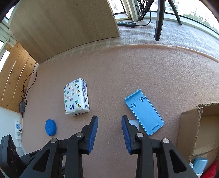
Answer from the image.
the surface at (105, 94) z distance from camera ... 17.9 centimeters.
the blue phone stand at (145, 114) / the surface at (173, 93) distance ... 6.9 centimeters.
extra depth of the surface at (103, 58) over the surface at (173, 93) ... 8.7 centimeters.
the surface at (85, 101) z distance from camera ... 17.1 centimeters.
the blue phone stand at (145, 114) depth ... 13.3 centimeters.
